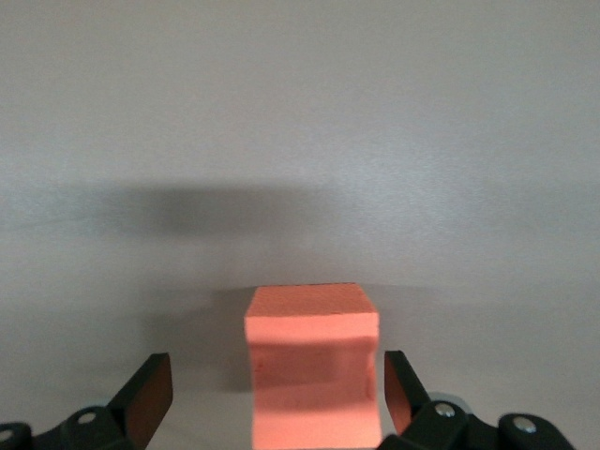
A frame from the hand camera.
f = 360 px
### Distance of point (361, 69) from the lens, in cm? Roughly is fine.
21

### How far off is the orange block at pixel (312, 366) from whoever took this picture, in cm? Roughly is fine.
16

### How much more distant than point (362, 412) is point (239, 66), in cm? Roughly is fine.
5

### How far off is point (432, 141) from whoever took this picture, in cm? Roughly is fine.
22

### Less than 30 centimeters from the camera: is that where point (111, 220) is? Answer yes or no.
yes

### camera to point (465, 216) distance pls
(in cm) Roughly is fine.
22

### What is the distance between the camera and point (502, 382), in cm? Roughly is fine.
23

